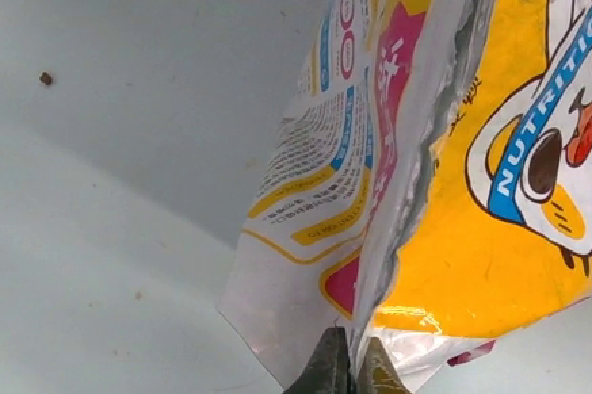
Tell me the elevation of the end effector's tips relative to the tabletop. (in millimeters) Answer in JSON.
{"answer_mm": 243}
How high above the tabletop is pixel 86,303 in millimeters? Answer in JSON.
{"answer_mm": 0}
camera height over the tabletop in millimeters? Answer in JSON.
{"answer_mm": 391}
